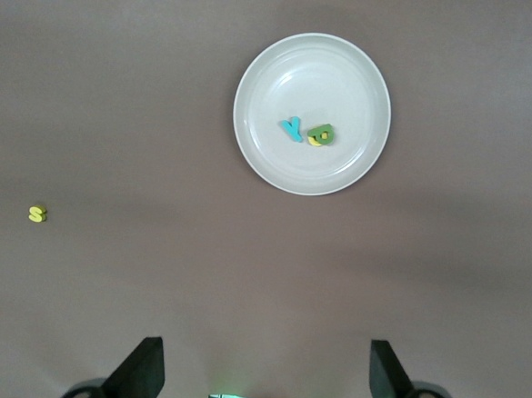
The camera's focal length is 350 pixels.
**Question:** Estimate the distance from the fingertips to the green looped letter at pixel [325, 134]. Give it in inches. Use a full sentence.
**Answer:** Distance from the claw tips to the green looped letter at pixel [325, 134] is estimated at 13.7 inches.

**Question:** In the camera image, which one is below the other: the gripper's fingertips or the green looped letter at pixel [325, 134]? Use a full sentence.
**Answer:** In the camera image, the gripper's fingertips are below the green looped letter at pixel [325, 134].

